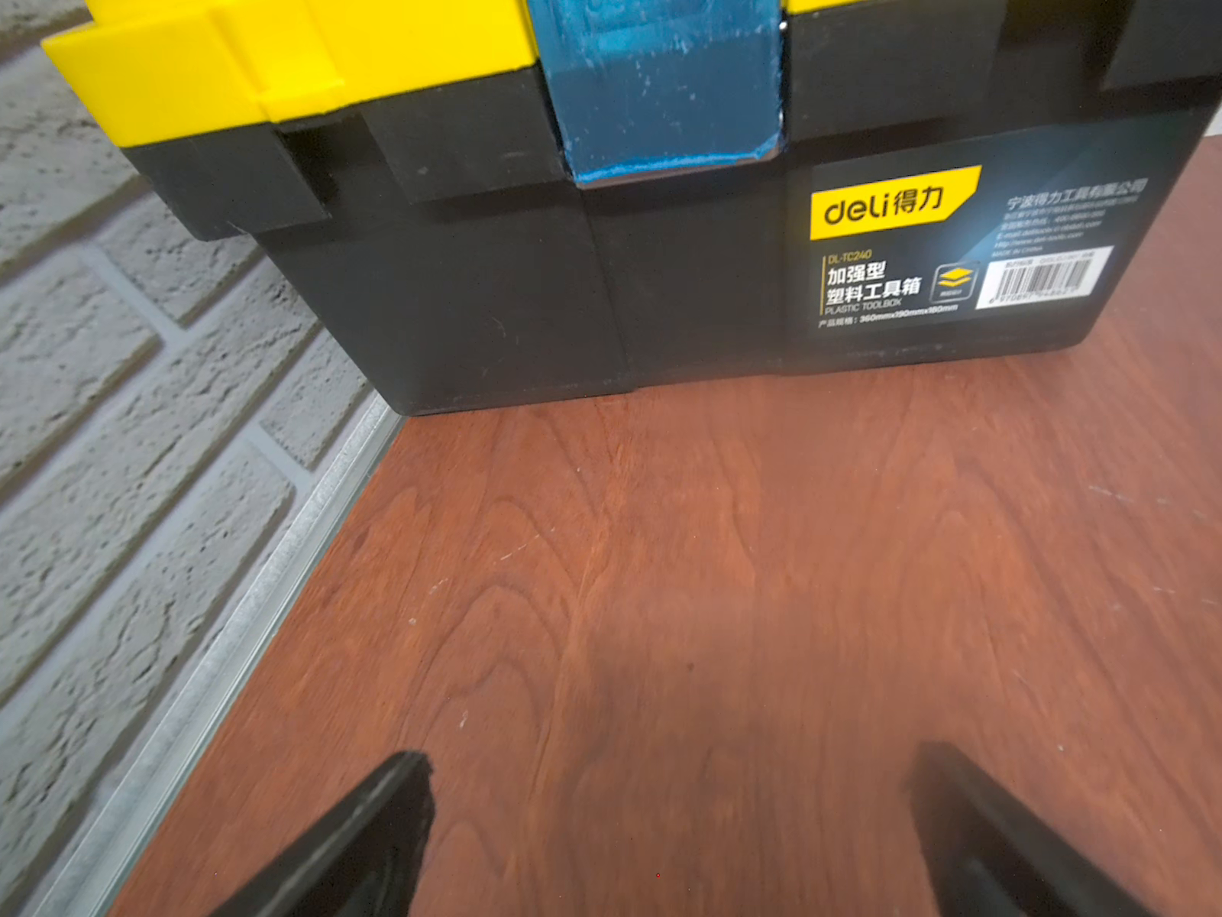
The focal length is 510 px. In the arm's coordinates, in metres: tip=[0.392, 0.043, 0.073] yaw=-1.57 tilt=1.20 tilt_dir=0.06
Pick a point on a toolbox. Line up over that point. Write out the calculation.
Toolbox: pixel (619, 196)
Where the gripper would land: (715, 827)
Gap right in the image ≈ -0.014 m
Gap up in the image ≈ 0.153 m
Image right, in the arm's axes = (cos(yaw), sin(yaw)) = (cos(-1.57), sin(-1.57)) = (0.001, -1.000)
Image up, in the arm's axes = (-sin(yaw), cos(yaw)) = (1.000, 0.001)
Move = gap right × image right + gap up × image up = -0.014 × (0.001, -1.000) + 0.153 × (1.000, 0.001) = (0.153, 0.014) m
Target = tip + move = (0.392, 0.043) + (0.153, 0.014) = (0.545, 0.057) m
Length of the move = √(0.153² + 0.014²) = 0.154 m
Lined up before the move (within 0.02 m)? 0.154 ≥ 0.02, so no
